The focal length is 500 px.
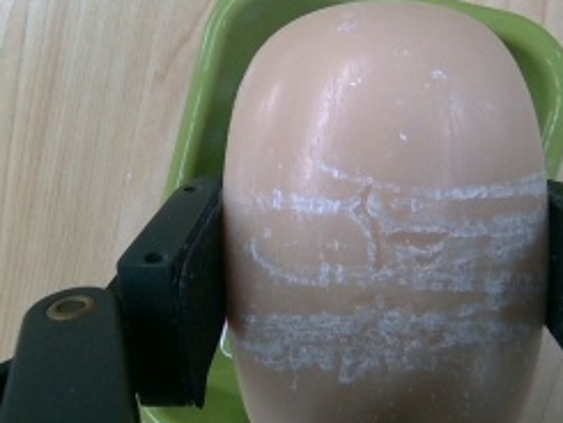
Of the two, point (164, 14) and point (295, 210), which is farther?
point (164, 14)

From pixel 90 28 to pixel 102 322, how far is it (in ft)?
0.438

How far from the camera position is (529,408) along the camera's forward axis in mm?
143

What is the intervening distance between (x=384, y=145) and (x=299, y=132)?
1.2cm

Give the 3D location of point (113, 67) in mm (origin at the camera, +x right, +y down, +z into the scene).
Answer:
(-54, -47, 168)

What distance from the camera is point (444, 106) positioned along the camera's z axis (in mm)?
65

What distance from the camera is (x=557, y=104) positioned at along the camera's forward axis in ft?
0.347

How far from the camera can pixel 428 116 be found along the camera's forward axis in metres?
0.065

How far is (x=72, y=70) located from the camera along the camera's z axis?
6.77 inches

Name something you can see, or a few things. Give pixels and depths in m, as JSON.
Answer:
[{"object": "green soap dish", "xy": [221, 79], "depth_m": 0.124}]

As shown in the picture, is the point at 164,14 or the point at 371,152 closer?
the point at 371,152

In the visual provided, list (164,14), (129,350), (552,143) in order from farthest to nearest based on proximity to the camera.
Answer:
(164,14), (552,143), (129,350)

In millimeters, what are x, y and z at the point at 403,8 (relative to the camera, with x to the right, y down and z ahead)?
(18, -31, 73)

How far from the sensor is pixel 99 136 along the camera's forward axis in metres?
0.172

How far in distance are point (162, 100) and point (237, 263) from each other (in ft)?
0.345

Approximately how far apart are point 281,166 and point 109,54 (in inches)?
4.84

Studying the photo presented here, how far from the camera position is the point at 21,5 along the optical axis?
175mm

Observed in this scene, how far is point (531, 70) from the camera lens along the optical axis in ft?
0.354
